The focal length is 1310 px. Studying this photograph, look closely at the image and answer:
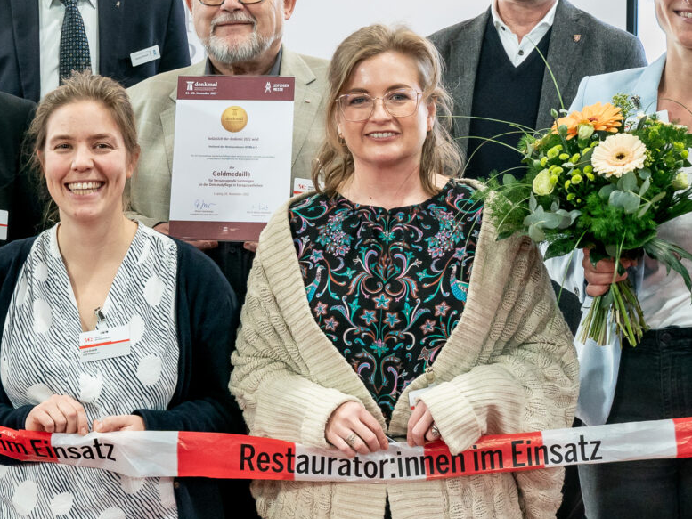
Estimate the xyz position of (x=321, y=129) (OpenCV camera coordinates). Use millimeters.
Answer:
(-62, -317, 3187)

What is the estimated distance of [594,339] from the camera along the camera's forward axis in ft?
8.97

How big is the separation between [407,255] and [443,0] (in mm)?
3418

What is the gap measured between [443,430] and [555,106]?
1260 mm

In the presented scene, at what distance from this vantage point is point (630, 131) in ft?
8.41

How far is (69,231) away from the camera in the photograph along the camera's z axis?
8.85 feet

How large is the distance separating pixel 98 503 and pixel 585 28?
5.91ft

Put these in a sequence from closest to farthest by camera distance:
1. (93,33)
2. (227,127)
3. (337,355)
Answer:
(337,355) < (227,127) < (93,33)

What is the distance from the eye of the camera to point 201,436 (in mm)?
2592

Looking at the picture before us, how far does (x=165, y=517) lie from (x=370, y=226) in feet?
2.32

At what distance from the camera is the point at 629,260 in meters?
2.60

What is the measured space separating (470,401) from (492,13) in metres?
1.43

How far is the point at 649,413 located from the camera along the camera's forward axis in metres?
2.68

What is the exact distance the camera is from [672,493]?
8.71ft

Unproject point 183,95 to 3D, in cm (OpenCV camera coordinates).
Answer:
(-39, -40, 314)

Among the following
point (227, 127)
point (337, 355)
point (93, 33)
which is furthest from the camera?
point (93, 33)

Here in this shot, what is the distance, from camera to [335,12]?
587 centimetres

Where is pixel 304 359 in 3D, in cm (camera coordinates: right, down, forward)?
(-8, 19, 254)

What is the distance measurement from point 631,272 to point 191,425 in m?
0.95

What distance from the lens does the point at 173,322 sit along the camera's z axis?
2650 mm

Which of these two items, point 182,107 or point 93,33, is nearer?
point 182,107

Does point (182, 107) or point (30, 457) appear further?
point (182, 107)

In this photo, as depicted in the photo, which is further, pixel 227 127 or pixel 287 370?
pixel 227 127
